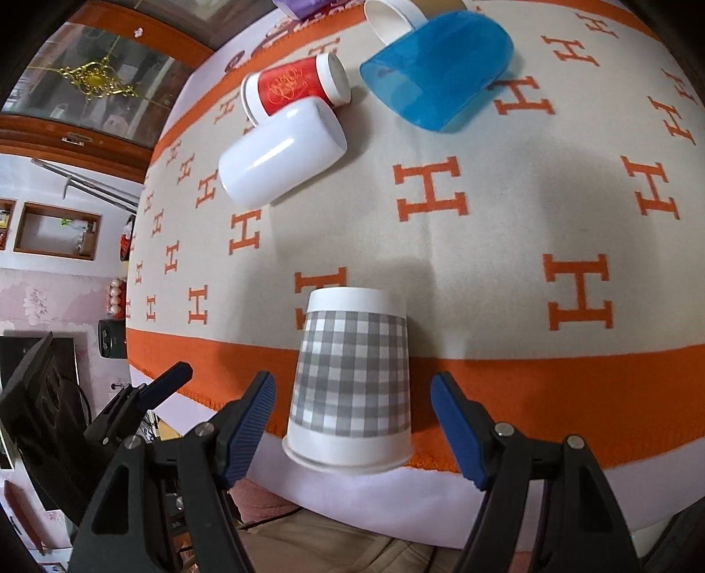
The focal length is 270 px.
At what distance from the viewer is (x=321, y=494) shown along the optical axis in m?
0.187

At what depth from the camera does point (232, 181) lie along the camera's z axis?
17.5 cm

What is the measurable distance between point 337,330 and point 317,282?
0.081m

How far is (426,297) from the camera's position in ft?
0.516

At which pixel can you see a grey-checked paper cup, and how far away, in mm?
[352,379], 115 mm

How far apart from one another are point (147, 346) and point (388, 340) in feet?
1.432

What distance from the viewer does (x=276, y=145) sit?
15.7 centimetres

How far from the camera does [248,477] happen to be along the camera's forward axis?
0.230 m

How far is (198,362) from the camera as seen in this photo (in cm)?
26.9

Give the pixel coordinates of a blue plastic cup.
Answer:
(435, 66)

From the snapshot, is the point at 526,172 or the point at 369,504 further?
the point at 369,504

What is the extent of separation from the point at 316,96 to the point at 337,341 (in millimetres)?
185

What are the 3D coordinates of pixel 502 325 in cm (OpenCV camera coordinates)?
(8.4, 1.3, 13.5)

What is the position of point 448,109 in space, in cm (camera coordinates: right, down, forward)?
(5.7, -11.6, 12.4)

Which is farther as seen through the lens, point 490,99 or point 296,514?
point 296,514

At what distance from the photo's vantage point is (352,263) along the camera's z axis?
7.15 inches

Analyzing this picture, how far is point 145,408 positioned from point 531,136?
347mm

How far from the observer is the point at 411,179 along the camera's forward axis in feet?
0.538

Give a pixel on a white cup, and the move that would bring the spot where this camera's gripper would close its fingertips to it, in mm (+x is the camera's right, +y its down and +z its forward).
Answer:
[282,154], offset (-50, -139, 32)

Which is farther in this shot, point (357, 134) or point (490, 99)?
point (357, 134)

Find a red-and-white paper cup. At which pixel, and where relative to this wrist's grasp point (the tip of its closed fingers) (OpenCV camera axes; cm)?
(295, 86), offset (-4.6, -20.5, 2.6)
